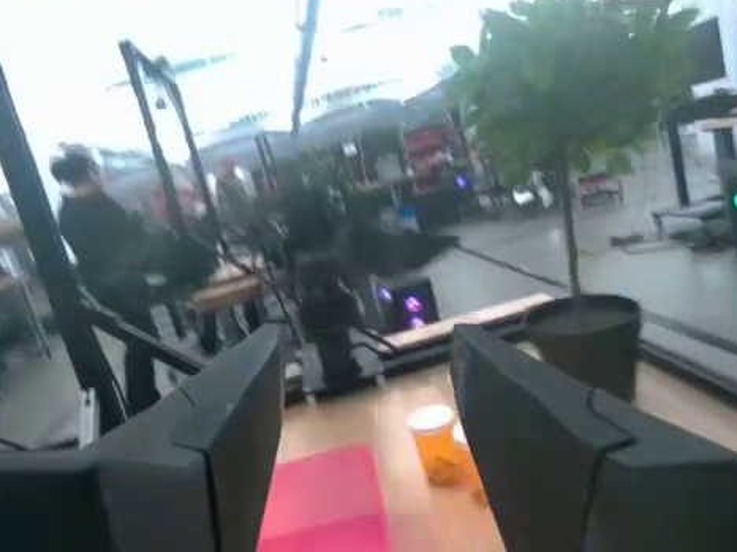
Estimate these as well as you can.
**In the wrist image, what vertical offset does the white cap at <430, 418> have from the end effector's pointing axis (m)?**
0.259 m down

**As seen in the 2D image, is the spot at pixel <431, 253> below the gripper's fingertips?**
no

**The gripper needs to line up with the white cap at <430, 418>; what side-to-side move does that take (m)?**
0.091 m to the right

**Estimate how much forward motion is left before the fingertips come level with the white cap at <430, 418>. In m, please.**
0.320 m

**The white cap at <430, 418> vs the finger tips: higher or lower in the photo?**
lower

